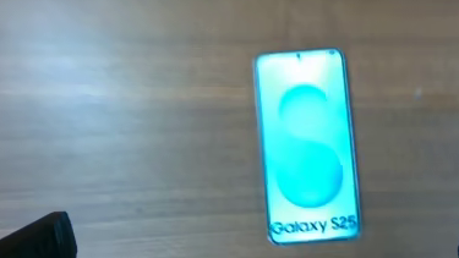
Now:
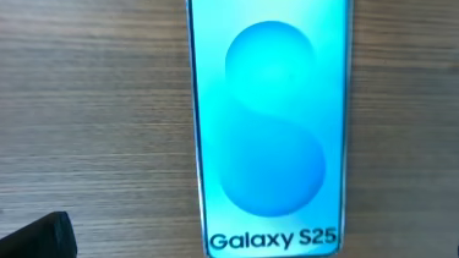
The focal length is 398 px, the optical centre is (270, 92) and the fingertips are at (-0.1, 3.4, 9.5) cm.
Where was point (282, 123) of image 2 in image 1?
[315, 145]
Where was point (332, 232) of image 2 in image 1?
[352, 219]
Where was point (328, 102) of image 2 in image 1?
[340, 130]
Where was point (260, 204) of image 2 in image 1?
[303, 199]
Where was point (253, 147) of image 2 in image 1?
[298, 161]
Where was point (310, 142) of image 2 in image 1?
[332, 156]
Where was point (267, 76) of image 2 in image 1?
[303, 116]
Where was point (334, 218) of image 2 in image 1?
[353, 208]
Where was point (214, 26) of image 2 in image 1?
[271, 89]
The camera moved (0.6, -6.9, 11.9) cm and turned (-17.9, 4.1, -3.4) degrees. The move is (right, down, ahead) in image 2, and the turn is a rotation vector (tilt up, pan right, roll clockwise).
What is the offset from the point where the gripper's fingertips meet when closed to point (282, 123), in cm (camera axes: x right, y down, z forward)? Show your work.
Match in image 1: (315, 145)
Lens distortion: small
Without the rotation = (315, 145) rotated by (17.9, -4.1, 3.4) degrees = (287, 21)
Disparity in y = 21 - 123 = -102 px
Pixels from centre = 21 - 92 = -71 px
Depth = (focal length * move down - pixels from centre * move ahead) / disparity = (398 * (-6.9) - (-71) * 11.9) / (-102) = (-2746.2 - (-844.9)) / (-102) = -1901.3 / (-102) = 18.6 cm
Right of the camera = (x - centre x) * depth / focal length = (282 - 270) * 18.6 / 398 = 0.6 cm
Down from the camera = (y - centre y) * depth / focal length = (123 - 92) * 18.6 / 398 = 1.4 cm
Offset = (right, down, depth) - fingertips = (0.6, 1.4, 18.6) - (-0.1, 3.4, 9.5) = (0.7, -2.0, 9.1) cm
Is that point where the fingertips would close? no
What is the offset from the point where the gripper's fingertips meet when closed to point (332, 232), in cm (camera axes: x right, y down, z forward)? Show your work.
Match in image 1: (352, 219)
Lens distortion: small
Without the rotation = (352, 219) rotated by (17.9, -4.1, 3.4) degrees = (316, 93)
Disparity in y = 93 - 232 = -139 px
Pixels from centre = 93 - 92 = 1 px
Depth = (focal length * move down - pixels from centre * move ahead) / disparity = (398 * (-6.9) - 1 * 11.9) / (-139) = (-2746.2 - 11.9) / (-139) = -2758.1 / (-139) = 19.8 cm
Right of the camera = (x - centre x) * depth / focal length = (332 - 270) * 19.8 / 398 = 3.1 cm
Down from the camera = (y - centre y) * depth / focal length = (232 - 92) * 19.8 / 398 = 7.0 cm
Offset = (right, down, depth) - fingertips = (3.1, 7.0, 19.8) - (-0.1, 3.4, 9.5) = (3.2, 3.6, 10.3) cm
Is that point where the fingertips would close? no
